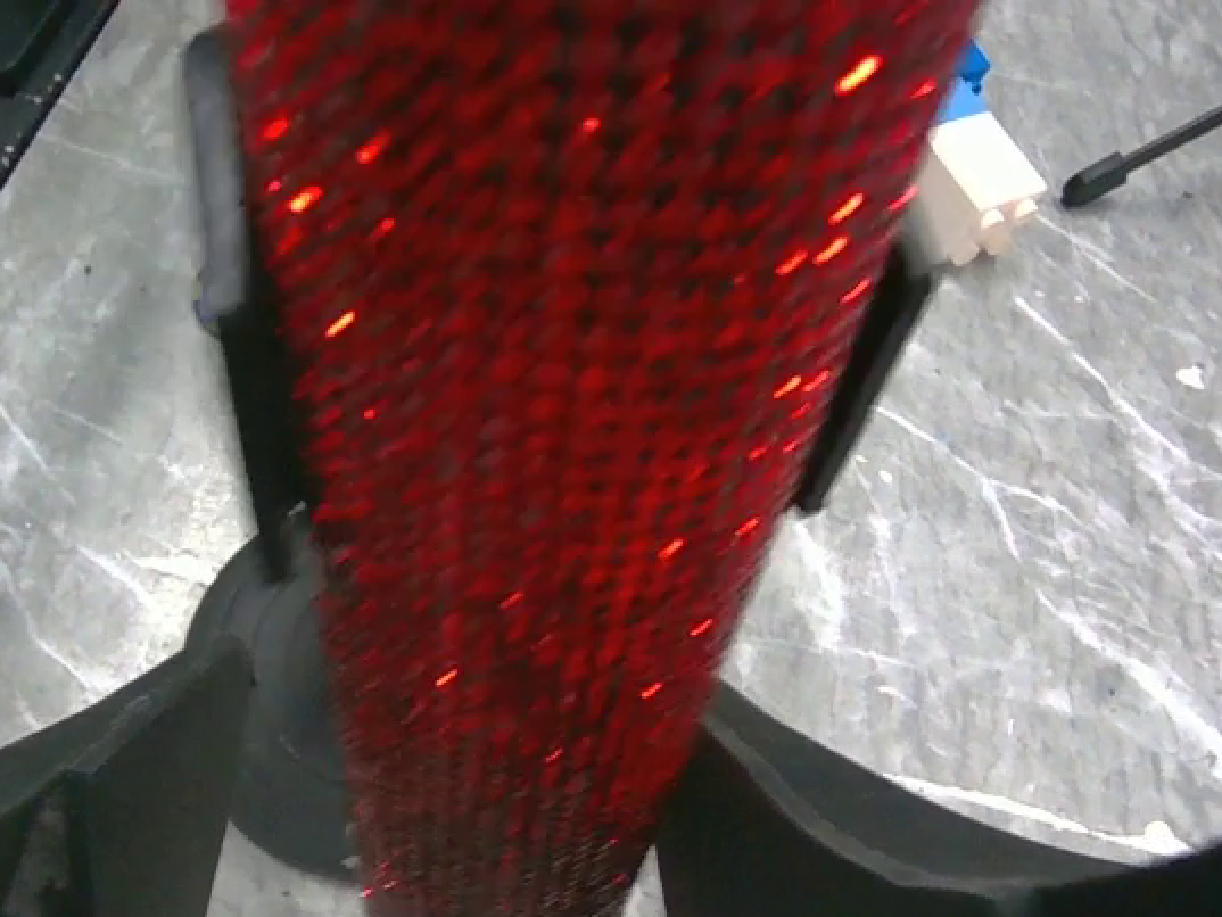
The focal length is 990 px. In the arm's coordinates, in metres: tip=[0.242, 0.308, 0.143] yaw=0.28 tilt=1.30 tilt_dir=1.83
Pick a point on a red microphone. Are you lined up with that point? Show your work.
Red microphone: pixel (579, 194)
Going straight down, the gripper lands at: (434, 665)
Offset right in the picture ≈ 0.001 m
Offset up in the picture ≈ -0.007 m, ignoring height (the point only appears above the landing spot because of the viewpoint)
Picture right, in the arm's axes = (cos(yaw), sin(yaw)) = (cos(0.28), sin(0.28)) = (0.961, 0.276)
Picture up, in the arm's axes = (-sin(yaw), cos(yaw)) = (-0.276, 0.961)
Move = offset right * picture right + offset up * picture up = 0.001 * (0.961, 0.276) + (-0.007) * (-0.276, 0.961) = (0.003, -0.006) m
Goal = tip + move = (0.242, 0.308) + (0.003, -0.006) = (0.245, 0.302) m
Distance to move = sqrt(0.003^2 + (-0.006)^2) = 0.007 m
Lined up (within 0.02 m)? 0.007 < 0.02, so yes
